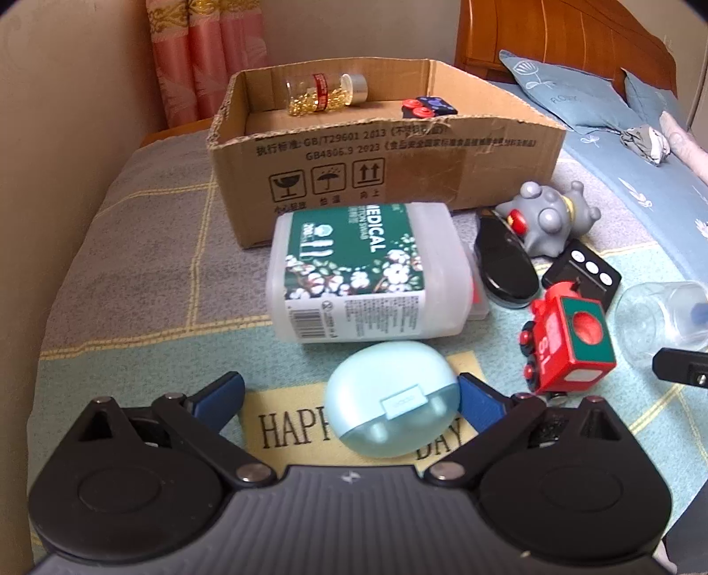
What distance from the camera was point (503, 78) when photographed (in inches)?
36.67

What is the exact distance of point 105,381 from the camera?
0.479ft

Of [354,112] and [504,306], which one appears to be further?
[354,112]

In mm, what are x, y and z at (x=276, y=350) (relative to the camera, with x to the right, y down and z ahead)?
(-38, 27, 165)

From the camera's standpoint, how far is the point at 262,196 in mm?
178

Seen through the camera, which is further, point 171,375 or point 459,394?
point 171,375

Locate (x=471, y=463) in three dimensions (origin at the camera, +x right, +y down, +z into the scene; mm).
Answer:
(26, 36, 61)

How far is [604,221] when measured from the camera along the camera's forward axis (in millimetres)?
245

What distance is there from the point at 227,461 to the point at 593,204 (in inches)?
14.31

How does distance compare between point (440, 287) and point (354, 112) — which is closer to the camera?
point (440, 287)

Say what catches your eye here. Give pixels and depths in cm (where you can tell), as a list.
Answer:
- pink curtain (208, 58): 38.9 cm
- wall (67, 133)
- pale blue earbud case (392, 398): 12.7 cm
- white medical swab box (363, 274): 12.6 cm
- pill bottle (325, 93): 30.9 cm
- red toy train (569, 343): 11.2 cm

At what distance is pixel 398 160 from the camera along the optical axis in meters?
0.18

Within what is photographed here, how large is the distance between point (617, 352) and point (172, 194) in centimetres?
36.5

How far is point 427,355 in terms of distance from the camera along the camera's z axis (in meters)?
0.14

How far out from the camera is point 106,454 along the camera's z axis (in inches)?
2.10

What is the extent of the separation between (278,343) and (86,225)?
10.51 inches

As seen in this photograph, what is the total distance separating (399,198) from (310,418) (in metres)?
0.14

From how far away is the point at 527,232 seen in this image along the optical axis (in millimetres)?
202
